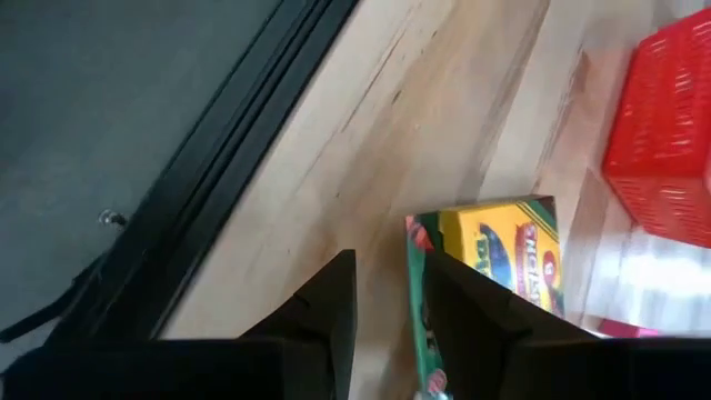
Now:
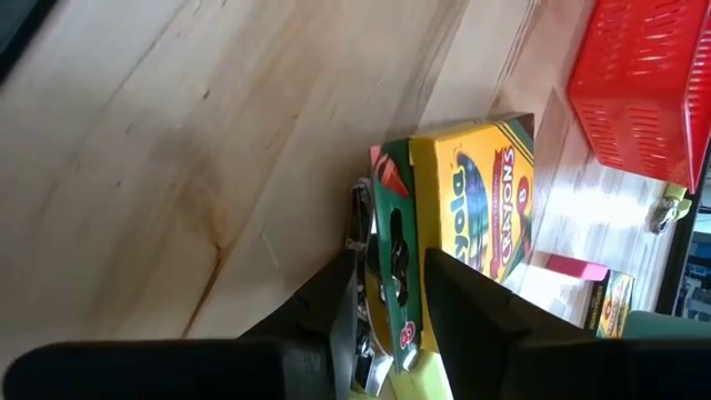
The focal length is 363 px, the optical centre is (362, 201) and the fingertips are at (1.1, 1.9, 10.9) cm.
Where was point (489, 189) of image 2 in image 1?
[512, 258]
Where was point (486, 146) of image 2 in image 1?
[507, 220]
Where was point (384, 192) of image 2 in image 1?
[417, 253]
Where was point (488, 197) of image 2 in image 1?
[512, 265]
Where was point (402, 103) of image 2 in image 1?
[461, 190]
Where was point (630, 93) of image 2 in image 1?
[660, 173]
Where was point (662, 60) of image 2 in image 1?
[685, 145]
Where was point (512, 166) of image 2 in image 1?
[535, 240]
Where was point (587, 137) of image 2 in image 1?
[626, 208]
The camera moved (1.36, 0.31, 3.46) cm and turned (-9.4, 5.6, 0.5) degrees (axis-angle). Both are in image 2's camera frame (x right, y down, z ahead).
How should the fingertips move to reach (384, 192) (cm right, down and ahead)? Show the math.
Match in image 1: (417, 253)
Lens distortion: small
Corrected for the turn = (417, 253) rotated by (9.4, -5.6, -0.5) degrees = (381, 193)
Shift in x = 381 - 384 = -3 px, too small to triangulate
Depth ≈ 9.7 cm
Right of the camera = (x - centre x) · depth / focal length = (384 - 362) · 9.7 / 363 = 0.6 cm
Down from the camera = (y - centre y) · depth / focal length = (192 - 201) · 9.7 / 363 = -0.2 cm
Offset = (right, down, depth) - fingertips = (0.6, -0.2, 9.7) - (1.1, 1.9, 10.9) = (-0.5, -2.1, -1.2) cm
Between the fingers? no
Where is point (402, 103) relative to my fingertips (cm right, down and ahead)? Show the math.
Match in image 1: (461, 190)
Lens distortion: small
Corrected for the turn = (461, 190) rotated by (9.4, -5.6, -0.5) degrees = (425, 130)
Shift in y = 130 - 103 = 27 px
Pixels from centre = 130 - 201 = -71 px
Depth = (focal length · move down - pixels from centre · move ahead) / shift = (363 · 0.31 - (-71) · 3.46) / 27 = (112.53 - (-245.66)) / 27 = 358.19 / 27 = 13.3 cm
Right of the camera = (x - centre x) · depth / focal length = (402 - 362) · 13.3 / 363 = 1.5 cm
Down from the camera = (y - centre y) · depth / focal length = (103 - 201) · 13.3 / 363 = -3.6 cm
Offset = (right, down, depth) - fingertips = (1.5, -3.6, 13.3) - (1.1, 1.9, 10.9) = (0.4, -5.5, 2.4) cm
Between the fingers? no
